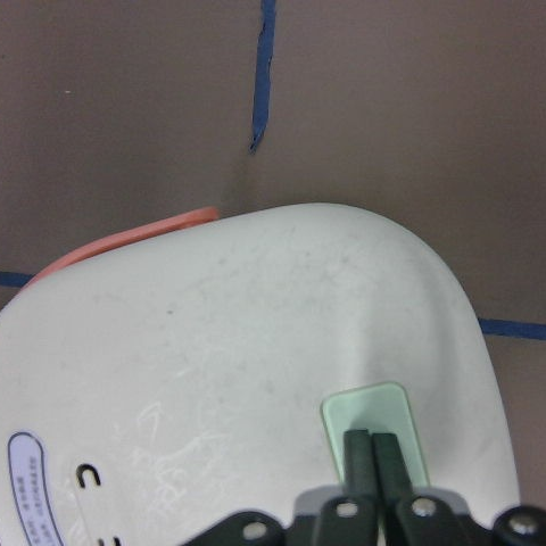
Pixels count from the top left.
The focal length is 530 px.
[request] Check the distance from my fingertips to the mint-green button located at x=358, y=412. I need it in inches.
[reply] 0.7 in.
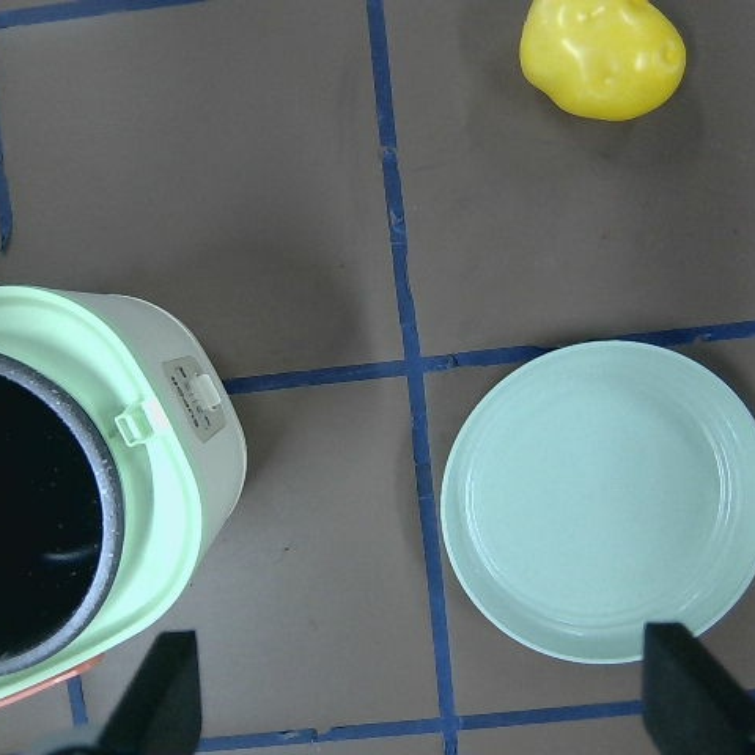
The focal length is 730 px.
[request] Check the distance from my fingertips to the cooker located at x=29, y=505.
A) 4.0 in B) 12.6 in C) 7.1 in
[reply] B) 12.6 in
